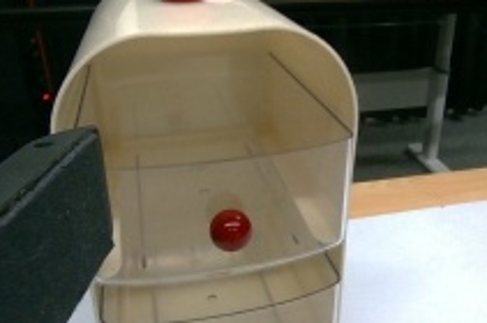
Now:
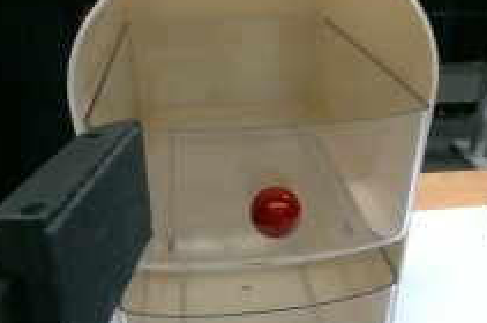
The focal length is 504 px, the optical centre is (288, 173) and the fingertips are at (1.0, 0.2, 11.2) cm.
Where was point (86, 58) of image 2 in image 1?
[65, 109]
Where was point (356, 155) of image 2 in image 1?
[301, 174]
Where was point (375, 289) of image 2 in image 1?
[320, 289]
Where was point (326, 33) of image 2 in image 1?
[271, 67]
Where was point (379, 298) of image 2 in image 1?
[327, 296]
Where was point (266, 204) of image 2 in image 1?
[222, 223]
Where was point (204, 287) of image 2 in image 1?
[174, 297]
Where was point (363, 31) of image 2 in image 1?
[300, 68]
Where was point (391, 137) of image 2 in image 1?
[327, 160]
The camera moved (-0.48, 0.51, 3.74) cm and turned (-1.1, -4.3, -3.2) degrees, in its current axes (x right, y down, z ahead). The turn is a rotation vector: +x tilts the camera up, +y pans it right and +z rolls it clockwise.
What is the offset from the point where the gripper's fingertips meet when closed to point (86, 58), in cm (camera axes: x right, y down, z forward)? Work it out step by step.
In image 1: (65, 109)
Lens distortion: small
Corrected for the turn = (65, 109) rotated by (1.1, 4.3, 3.2) degrees = (112, 90)
Shift in y = 90 − 58 = 32 px
Pixels from centre = 90 − 173 = -83 px
Depth = (focal length × move down − pixels from centre × move ahead) / shift = (504 × 0.51 − (-83) × 3.74) / 32 = (257.04 − (-310.42)) / 32 = 567.46 / 32 = 17.7 cm
Right of the camera = (x − centre x) × depth / focal length = (86 − 288) × 17.7 / 504 = -7.1 cm
Down from the camera = (y − centre y) × depth / focal length = (58 − 173) × 17.7 / 504 = -4.0 cm
Offset = (right, down, depth) − fingertips = (-7.1, -4.0, 17.7) − (1.0, 0.2, 11.2) = (-8.1, -4.2, 6.5) cm
Would the fingertips close on that exact spot? no
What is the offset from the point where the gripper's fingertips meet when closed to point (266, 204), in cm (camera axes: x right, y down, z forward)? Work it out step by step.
In image 1: (222, 223)
Lens distortion: small
Corrected for the turn = (222, 223) rotated by (1.1, 4.3, 3.2) degrees = (258, 210)
Shift in x = 258 − 266 = -8 px, too small to triangulate
Depth by eye ≈ 16.6 cm
Right of the camera = (x − centre x) × depth / focal length = (266 − 288) × 16.6 / 504 = -0.7 cm
Down from the camera = (y − centre y) × depth / focal length = (204 − 173) × 16.6 / 504 = 1.0 cm
Offset = (right, down, depth) − fingertips = (-0.7, 1.0, 16.6) − (1.0, 0.2, 11.2) = (-1.7, 0.8, 5.4) cm
Would the fingertips close on that exact spot? no
